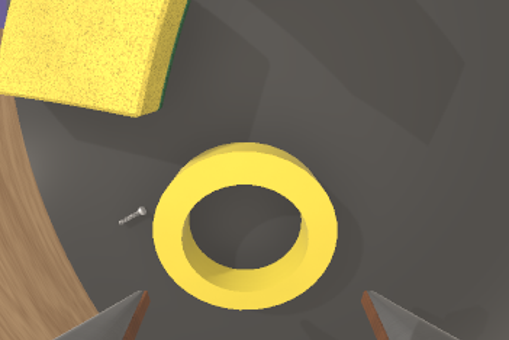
Q: How far left/right must the TCP travel to sit in line with the bolt?
A) 8 cm right
B) 8 cm left
A: B
Q: Does the sponge near [93, 39] appear on the right-hand side relative to the gripper?
A) Yes
B) No
A: B
Q: by how far is the sponge near [93, 39] above or below the gripper axis in the wrist cam image
A) 12 cm up
B) 12 cm down
A: A
Q: What's the remaining forward stroke to the sponge near [93, 39]?
A) 3 cm
B) 2 cm
A: A
Q: Find the gripper displacement, left-right and up-down in the camera view, that aligns it with the point at [45, 16].
A) 11 cm right; 14 cm up
B) 11 cm right; 14 cm down
C) 11 cm left; 14 cm up
D) 11 cm left; 14 cm down
A: C
